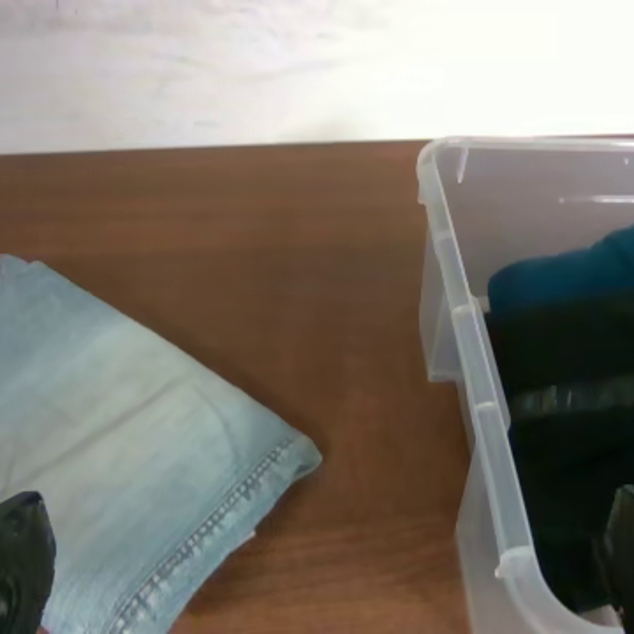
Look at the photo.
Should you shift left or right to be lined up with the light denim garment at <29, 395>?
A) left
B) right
A
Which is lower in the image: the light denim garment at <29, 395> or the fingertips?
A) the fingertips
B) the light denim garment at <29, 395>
A
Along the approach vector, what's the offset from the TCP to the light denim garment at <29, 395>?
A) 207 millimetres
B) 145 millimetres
A
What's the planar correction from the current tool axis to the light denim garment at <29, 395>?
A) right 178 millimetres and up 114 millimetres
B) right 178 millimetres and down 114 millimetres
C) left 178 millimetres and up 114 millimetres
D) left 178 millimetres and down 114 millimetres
D
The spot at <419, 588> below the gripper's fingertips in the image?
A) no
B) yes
B
